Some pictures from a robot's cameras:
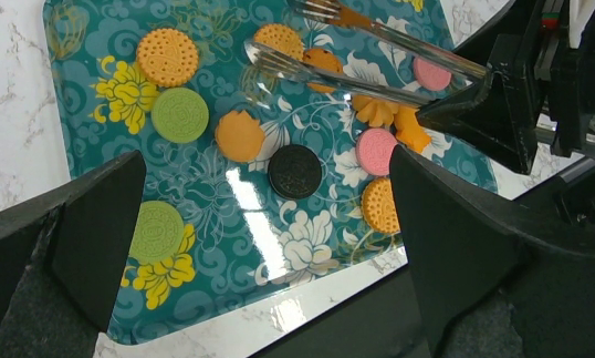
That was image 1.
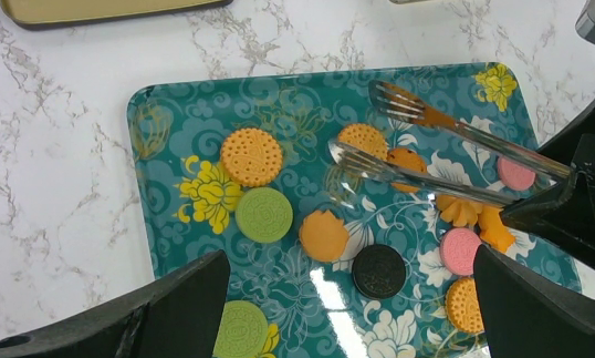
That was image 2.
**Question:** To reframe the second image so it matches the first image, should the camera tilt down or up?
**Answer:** down

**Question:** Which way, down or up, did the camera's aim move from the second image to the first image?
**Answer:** down

